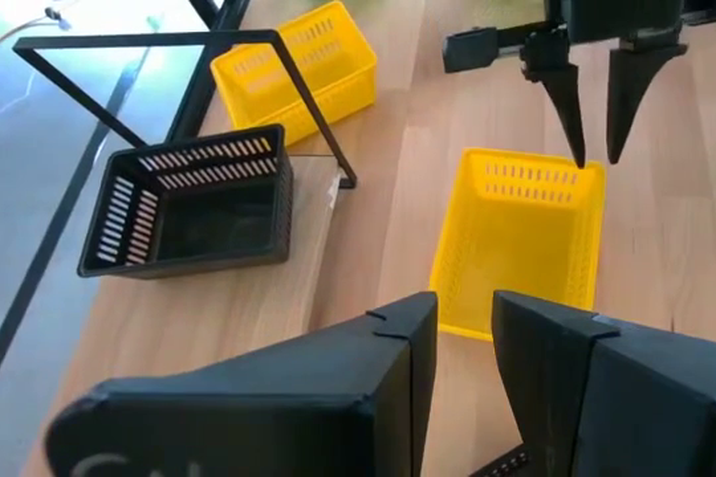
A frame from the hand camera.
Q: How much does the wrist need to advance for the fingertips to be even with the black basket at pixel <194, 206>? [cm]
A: 30.0 cm
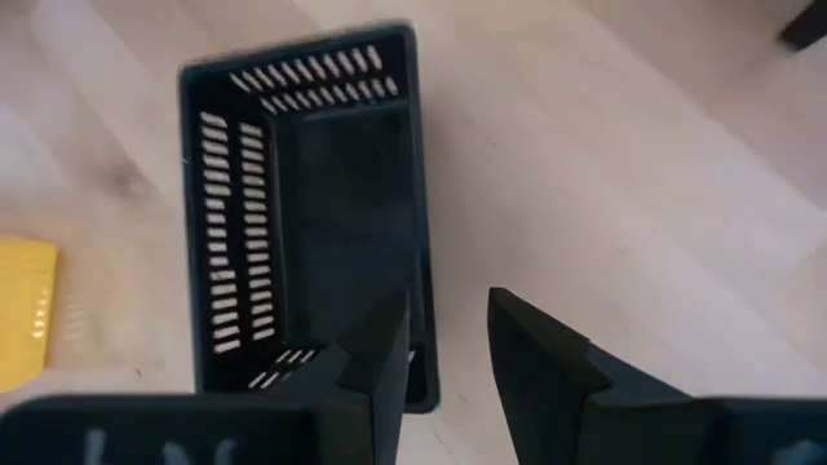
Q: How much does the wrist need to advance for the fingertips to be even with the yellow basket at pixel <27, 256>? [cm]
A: 14.1 cm
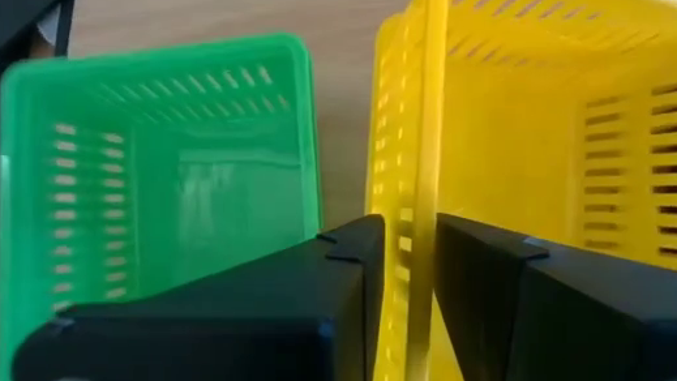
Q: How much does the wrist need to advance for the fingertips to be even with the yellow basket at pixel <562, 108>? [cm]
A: 9.4 cm
